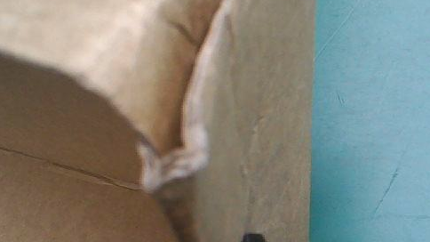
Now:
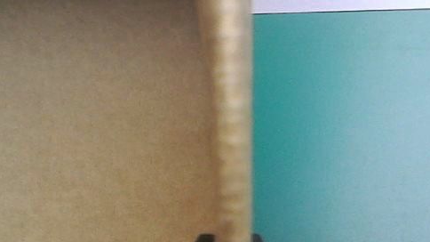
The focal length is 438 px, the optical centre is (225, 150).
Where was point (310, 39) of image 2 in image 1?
out of view
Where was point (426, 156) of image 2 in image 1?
out of view
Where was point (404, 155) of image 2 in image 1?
out of view
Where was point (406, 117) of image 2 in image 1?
out of view
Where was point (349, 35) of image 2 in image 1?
out of view
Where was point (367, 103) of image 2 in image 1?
out of view
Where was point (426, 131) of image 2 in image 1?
out of view
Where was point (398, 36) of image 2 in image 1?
out of view
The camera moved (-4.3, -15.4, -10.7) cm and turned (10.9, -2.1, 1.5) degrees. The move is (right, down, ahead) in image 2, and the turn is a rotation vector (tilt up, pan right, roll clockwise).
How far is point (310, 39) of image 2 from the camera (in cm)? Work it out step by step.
Same point in image 1: out of view, so can't triangulate
Estimated depth ~ 53.4 cm
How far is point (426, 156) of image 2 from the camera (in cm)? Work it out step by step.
Same point in image 1: out of view, so can't triangulate
Estimated depth ~ 41.9 cm
